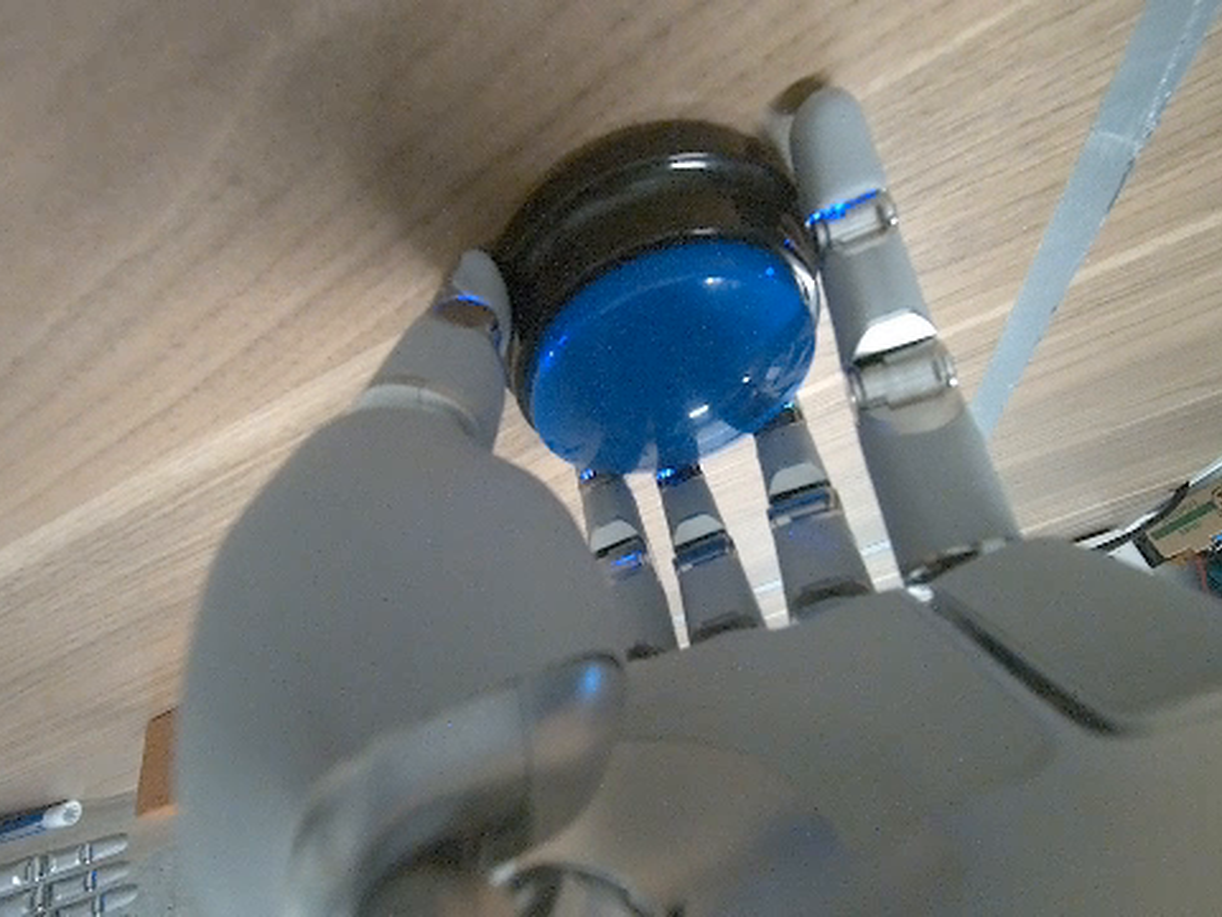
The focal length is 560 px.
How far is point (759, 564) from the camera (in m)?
0.393
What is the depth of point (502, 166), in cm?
12.1
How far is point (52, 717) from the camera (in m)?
0.325
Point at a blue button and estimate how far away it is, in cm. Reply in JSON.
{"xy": [673, 355], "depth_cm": 12.3}
